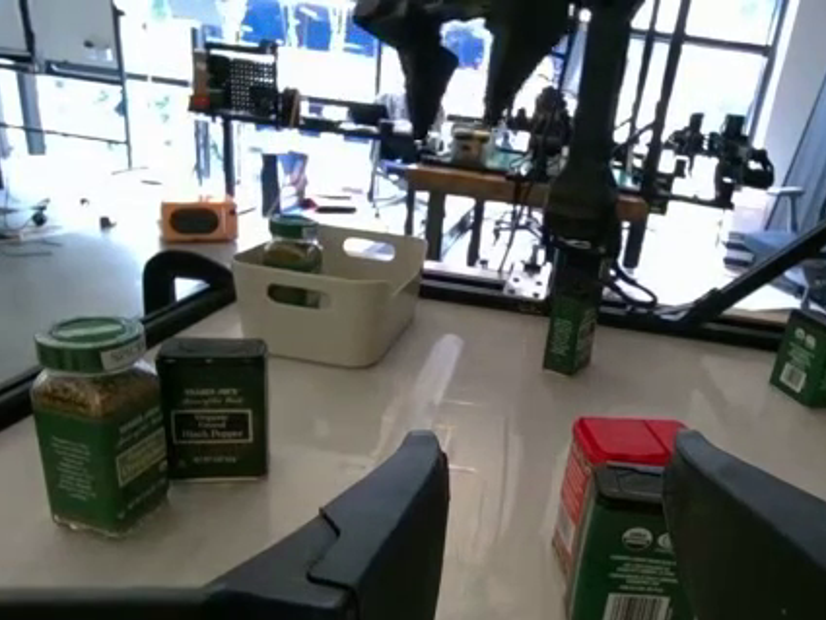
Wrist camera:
how far ahead along the gripper direction is the green-lidded jar at x=94, y=387
Report lengths in centimeters.
20.9
Compared with the jaws, is the green-lidded jar at x=94, y=387 on the left or the right?
left
Moving forward 10cm along where it's aimed, does the hand stay short of the red lid at x=630, y=440?
Yes.
Right or left: which way to slide the gripper toward the red lid at x=630, y=440?
right
